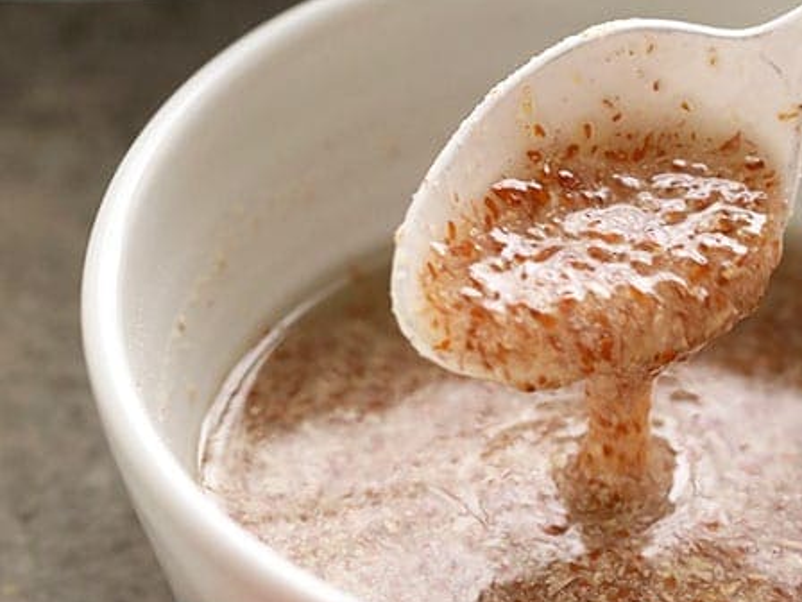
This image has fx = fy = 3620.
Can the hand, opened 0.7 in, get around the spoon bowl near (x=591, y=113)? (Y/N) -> N.
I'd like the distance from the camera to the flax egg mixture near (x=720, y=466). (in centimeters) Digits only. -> 35.2
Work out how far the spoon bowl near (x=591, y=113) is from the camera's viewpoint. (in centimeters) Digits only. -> 34.8
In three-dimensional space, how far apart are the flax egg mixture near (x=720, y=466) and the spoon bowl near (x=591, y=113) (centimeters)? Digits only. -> 3.7
